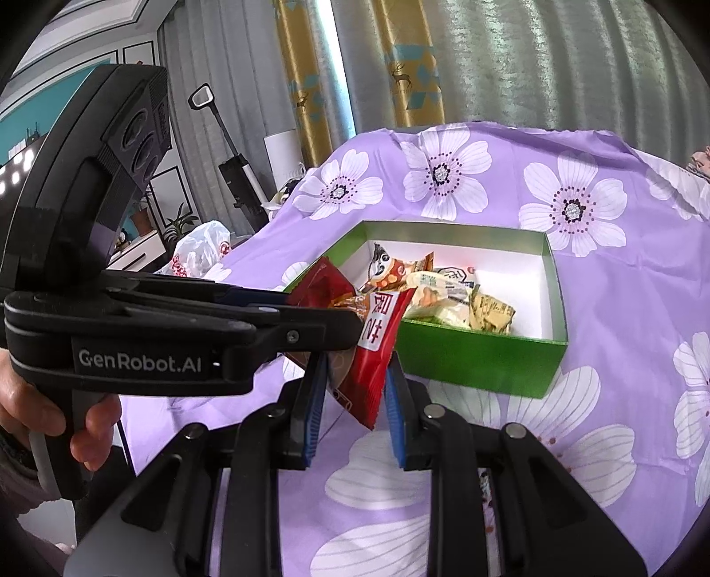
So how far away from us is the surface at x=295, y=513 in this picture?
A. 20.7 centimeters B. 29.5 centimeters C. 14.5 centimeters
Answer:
C. 14.5 centimeters
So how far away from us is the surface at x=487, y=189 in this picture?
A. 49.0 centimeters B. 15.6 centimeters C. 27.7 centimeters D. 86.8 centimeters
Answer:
A. 49.0 centimeters
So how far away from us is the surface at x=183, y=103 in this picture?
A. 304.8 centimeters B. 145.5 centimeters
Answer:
B. 145.5 centimeters
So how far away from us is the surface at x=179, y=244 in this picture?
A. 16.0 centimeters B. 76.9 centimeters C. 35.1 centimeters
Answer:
B. 76.9 centimeters
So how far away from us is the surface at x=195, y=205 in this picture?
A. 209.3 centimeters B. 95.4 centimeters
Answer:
A. 209.3 centimeters
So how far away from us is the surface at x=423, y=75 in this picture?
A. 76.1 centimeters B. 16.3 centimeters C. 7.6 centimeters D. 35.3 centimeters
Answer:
A. 76.1 centimeters
